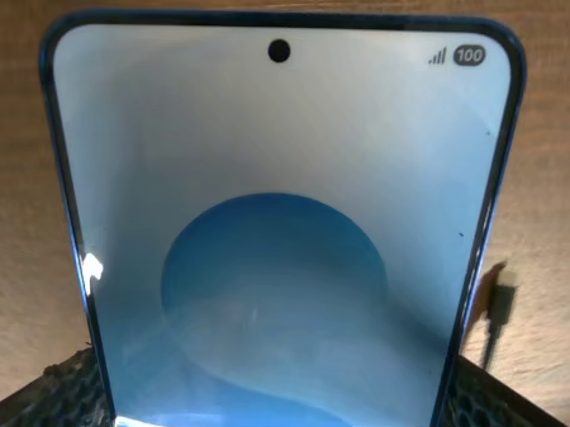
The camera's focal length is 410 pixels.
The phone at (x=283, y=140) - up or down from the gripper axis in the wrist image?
Looks like up.

